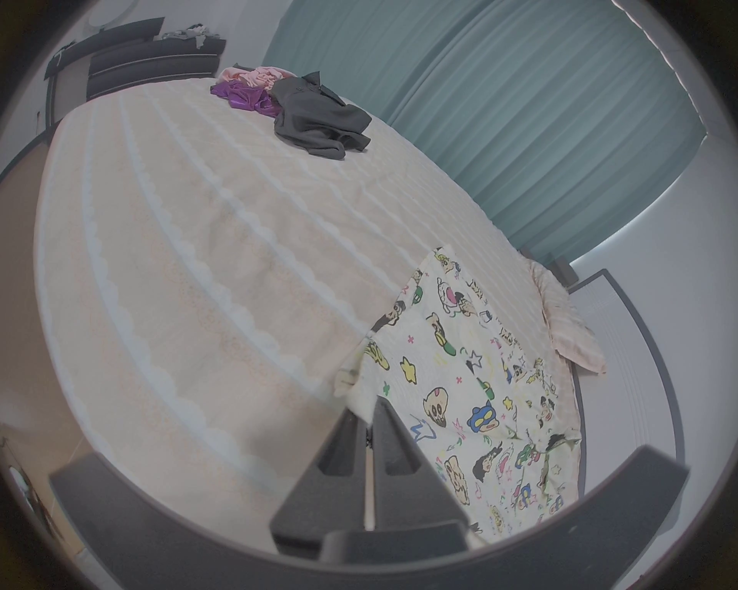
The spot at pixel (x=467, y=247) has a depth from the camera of 0.50 m.
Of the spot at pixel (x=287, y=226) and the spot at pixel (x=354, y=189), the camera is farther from the spot at pixel (x=354, y=189).
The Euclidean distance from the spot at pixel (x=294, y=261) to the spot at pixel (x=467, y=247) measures 0.47 m.
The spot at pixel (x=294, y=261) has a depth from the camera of 0.19 m.
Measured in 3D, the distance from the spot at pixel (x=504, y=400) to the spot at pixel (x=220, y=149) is 0.57 m.
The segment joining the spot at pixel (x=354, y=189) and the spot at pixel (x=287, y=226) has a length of 0.17 m.
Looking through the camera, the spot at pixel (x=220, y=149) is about 0.21 m away.
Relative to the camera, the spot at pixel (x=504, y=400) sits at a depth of 0.25 m.
